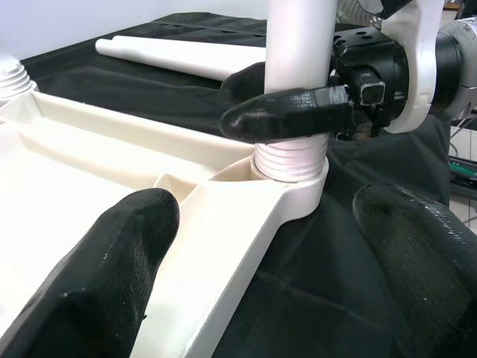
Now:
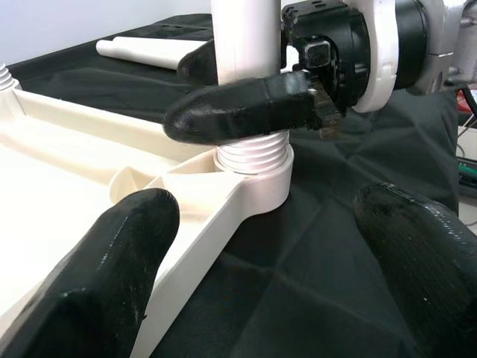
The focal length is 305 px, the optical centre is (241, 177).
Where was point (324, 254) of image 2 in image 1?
[354, 266]
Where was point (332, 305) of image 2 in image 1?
[366, 316]
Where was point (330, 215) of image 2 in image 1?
[355, 226]
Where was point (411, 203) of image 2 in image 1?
on the gripper
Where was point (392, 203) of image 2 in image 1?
on the gripper
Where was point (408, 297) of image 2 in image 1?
on the gripper
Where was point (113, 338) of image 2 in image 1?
on the gripper
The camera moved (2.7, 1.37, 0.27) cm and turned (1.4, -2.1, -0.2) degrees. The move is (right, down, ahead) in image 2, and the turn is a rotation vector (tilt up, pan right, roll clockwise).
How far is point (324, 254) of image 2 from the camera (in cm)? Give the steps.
In image 1: (354, 266)
Lens distortion: small
Without the rotation = (354, 266) rotated by (-1.4, 2.1, 0.2) degrees = (367, 276)
Shift in x = 367 − 324 = 43 px
Pixels from centre = 367 − 241 = 126 px
Depth = (focal length × move right − pixels from centre × move ahead) ÷ shift = (305 × 2.7 − 126 × 0.27) ÷ 43 = (823.5 − 34.02) ÷ 43 = 789.48 ÷ 43 = 18.4 cm
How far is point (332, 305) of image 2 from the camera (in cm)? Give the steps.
In image 1: (366, 316)
Lens distortion: small
Without the rotation = (366, 316) rotated by (-1.4, 2.1, 0.2) degrees = (380, 328)
Shift in x = 380 − 332 = 48 px
Pixels from centre = 380 − 241 = 139 px
Depth = (focal length × move right − pixels from centre × move ahead) ÷ shift = (305 × 2.7 − 139 × 0.27) ÷ 48 = (823.5 − 37.53) ÷ 48 = 785.97 ÷ 48 = 16.4 cm
